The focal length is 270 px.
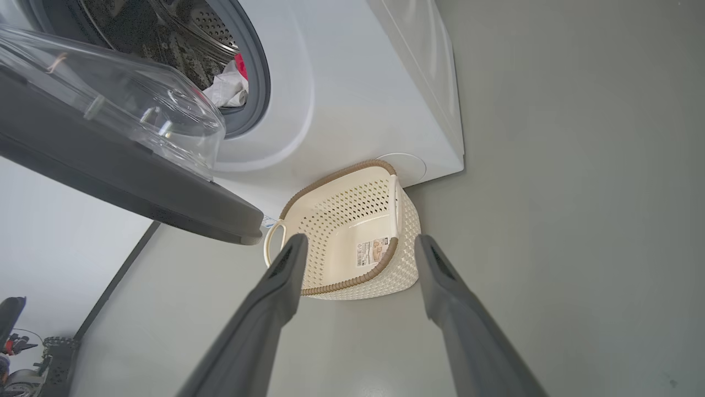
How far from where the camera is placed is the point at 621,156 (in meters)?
0.395

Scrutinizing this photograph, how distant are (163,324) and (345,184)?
1.036 m

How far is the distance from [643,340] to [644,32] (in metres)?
0.539

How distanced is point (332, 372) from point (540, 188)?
51.9cm

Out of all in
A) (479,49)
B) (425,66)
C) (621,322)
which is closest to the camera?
(621,322)

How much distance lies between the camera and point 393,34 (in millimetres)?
343

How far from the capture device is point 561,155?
45.3 centimetres

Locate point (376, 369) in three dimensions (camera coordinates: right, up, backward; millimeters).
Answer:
(44, -269, -494)

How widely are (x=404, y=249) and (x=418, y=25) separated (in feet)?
1.282

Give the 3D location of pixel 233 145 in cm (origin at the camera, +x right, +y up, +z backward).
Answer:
(-24.9, 16.2, -56.0)

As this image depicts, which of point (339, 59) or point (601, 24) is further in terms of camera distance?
point (601, 24)

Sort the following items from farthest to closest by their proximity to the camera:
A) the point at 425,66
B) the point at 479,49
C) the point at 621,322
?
the point at 479,49 → the point at 425,66 → the point at 621,322

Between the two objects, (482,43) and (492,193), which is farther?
(482,43)

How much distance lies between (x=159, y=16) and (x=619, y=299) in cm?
108.4

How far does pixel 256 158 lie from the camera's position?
22.95 inches

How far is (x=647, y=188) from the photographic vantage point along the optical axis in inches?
14.10

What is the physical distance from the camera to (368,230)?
25.32 inches

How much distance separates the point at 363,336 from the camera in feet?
1.772

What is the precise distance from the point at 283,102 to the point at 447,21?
69.6 cm

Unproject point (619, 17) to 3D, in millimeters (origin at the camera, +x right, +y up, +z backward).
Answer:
(525, 404, -485)

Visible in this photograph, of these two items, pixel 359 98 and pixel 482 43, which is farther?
pixel 482 43

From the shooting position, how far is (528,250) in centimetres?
42.4

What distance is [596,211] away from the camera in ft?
1.271
